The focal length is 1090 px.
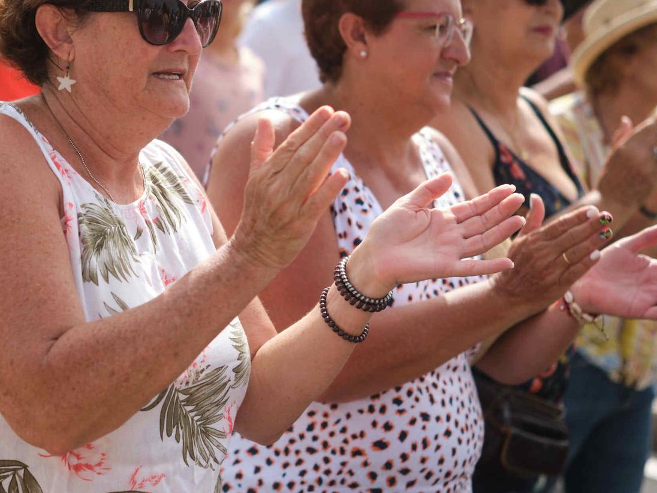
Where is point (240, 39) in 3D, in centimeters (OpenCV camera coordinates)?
(-44, -105, 549)

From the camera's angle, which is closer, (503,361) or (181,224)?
(181,224)

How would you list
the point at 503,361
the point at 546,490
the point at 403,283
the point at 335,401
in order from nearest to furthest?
the point at 403,283 < the point at 335,401 < the point at 503,361 < the point at 546,490

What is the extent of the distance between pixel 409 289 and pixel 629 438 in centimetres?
149

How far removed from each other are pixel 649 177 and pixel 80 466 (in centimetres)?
184

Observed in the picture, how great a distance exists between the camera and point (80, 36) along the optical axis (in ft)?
5.94

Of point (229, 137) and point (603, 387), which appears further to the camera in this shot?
point (603, 387)

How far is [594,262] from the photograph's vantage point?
2283mm

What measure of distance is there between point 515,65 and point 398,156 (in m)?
0.73

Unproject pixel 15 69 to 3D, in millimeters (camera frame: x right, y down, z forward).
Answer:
(-571, -322, 1956)

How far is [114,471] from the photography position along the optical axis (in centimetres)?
174

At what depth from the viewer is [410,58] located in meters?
2.49

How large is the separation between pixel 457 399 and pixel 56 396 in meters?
1.17

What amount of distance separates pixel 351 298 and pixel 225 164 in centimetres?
59

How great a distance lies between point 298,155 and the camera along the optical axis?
1.66 m

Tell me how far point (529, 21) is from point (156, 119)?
5.31 feet

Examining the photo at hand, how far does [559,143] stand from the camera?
3488 mm

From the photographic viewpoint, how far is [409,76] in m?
2.50

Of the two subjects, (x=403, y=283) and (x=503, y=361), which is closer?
(x=403, y=283)

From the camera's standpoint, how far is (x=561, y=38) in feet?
17.7

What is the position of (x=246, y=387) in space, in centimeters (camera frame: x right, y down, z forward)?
(-16, 27, 206)

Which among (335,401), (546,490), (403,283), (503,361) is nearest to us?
(403,283)

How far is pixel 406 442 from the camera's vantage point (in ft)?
7.66
